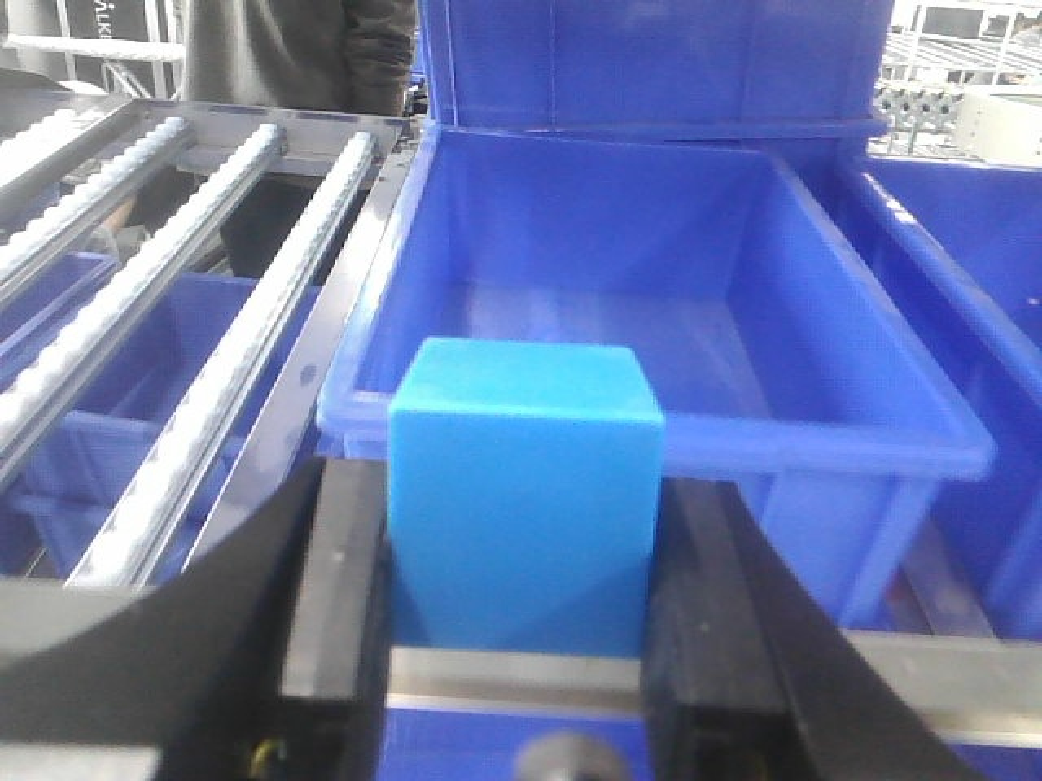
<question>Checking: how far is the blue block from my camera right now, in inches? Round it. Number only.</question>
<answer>4</answer>
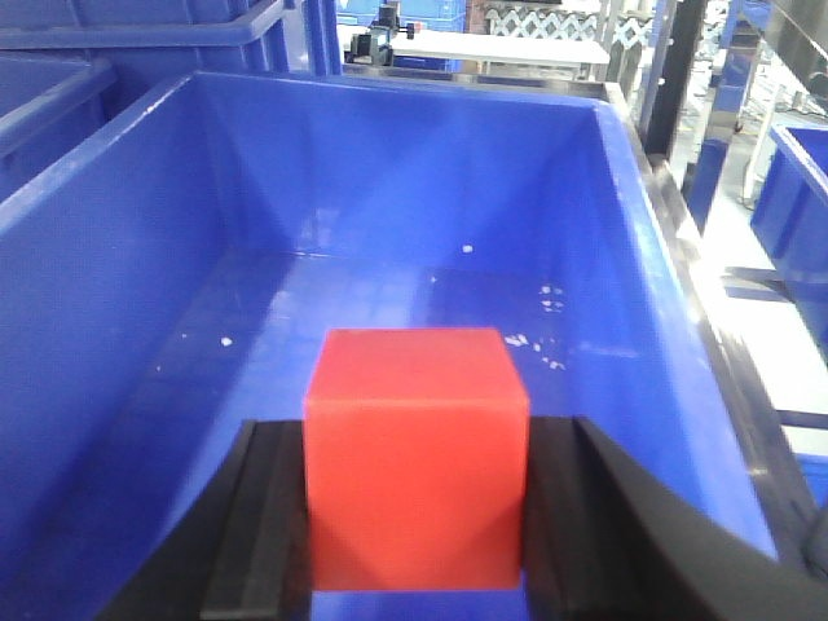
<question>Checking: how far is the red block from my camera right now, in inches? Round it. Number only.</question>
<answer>4</answer>
